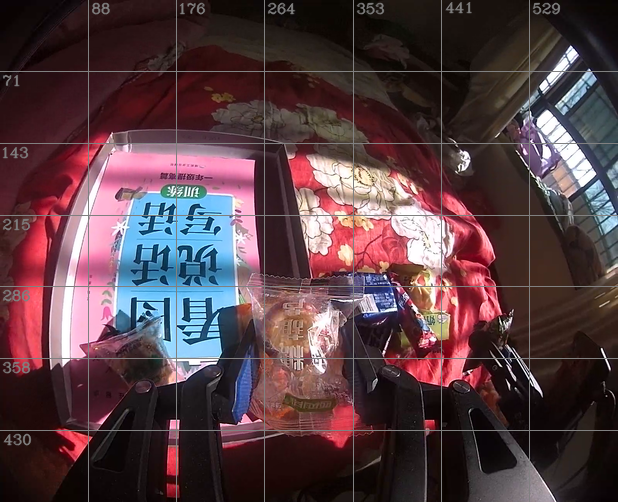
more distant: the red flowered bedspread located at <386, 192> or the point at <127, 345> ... red flowered bedspread located at <386, 192>
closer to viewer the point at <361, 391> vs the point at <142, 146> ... point at <361, 391>
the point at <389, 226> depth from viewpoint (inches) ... 11.8
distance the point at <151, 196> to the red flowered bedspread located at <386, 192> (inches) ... 12.8
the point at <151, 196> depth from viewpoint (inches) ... 8.1
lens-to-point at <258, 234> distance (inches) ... 9.4
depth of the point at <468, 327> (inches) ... 11.7
